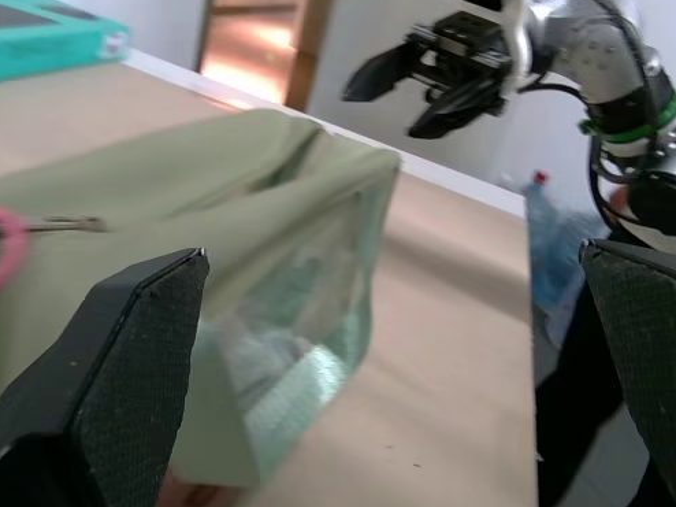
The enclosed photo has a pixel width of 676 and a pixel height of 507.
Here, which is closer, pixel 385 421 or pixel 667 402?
pixel 667 402

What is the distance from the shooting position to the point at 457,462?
0.311 metres

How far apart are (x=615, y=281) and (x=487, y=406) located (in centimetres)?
29.2

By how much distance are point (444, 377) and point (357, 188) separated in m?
0.181

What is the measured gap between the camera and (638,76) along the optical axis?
362mm

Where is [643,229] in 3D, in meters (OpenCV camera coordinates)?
(0.266, -0.021, 0.459)

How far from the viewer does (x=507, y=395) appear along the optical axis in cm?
37.5

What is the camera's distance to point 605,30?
34.9cm

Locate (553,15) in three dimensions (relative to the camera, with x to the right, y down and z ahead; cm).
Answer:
(14.7, -16.3, 35.7)

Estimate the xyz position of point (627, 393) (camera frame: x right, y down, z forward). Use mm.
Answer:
(47, 23, 87)

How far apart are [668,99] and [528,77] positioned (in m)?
0.109

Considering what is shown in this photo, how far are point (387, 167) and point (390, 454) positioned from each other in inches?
6.24

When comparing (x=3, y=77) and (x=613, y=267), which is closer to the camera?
(x=613, y=267)

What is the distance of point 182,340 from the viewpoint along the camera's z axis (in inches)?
3.49

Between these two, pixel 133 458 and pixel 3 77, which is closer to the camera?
pixel 133 458

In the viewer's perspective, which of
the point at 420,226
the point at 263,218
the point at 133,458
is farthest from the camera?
the point at 420,226

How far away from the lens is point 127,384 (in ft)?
0.226

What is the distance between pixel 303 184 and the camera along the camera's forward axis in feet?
0.728

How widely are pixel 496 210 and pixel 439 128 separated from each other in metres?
0.355

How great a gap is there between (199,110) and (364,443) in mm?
521

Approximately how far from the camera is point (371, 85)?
1.216ft

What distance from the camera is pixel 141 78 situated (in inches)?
28.68

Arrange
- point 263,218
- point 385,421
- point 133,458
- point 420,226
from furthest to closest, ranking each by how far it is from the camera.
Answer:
point 420,226, point 385,421, point 263,218, point 133,458
